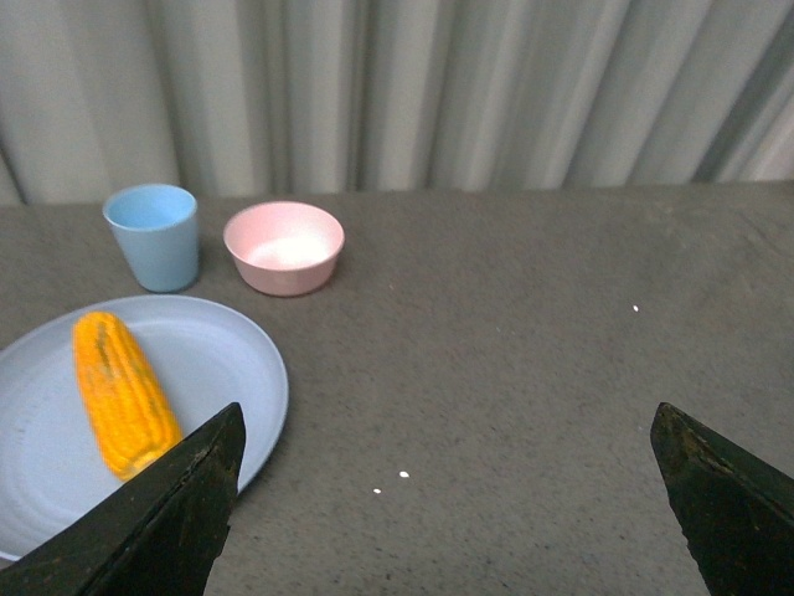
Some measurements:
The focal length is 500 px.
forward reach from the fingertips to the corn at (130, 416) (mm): 162
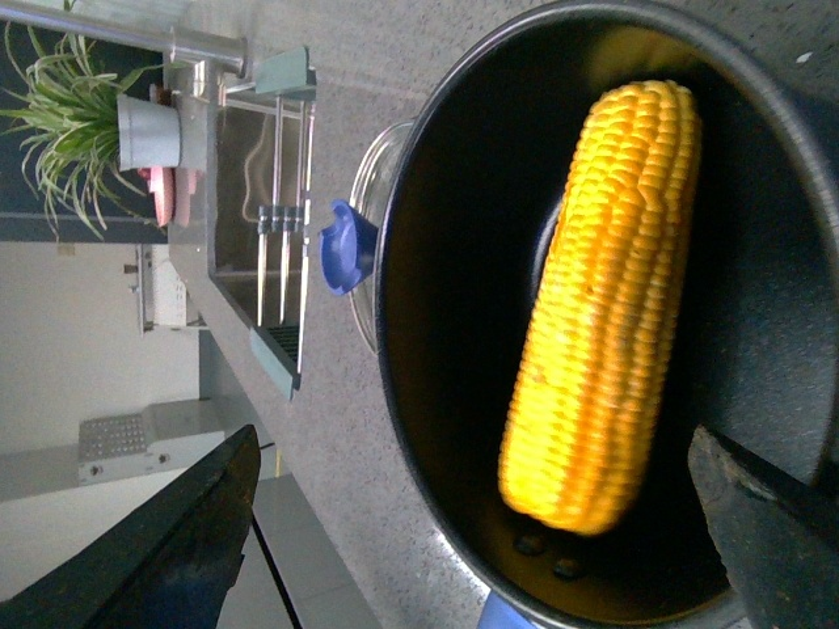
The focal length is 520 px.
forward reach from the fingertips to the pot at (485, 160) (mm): 146
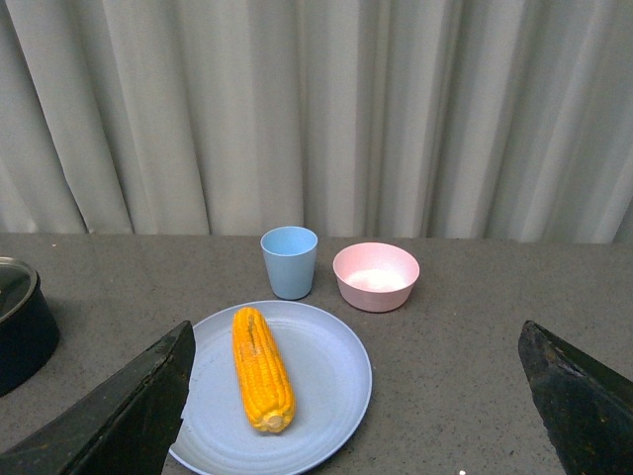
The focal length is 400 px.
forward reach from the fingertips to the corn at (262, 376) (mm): 186
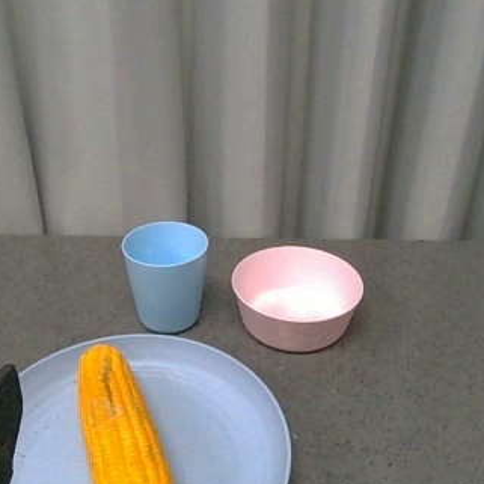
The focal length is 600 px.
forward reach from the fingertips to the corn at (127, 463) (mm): 176
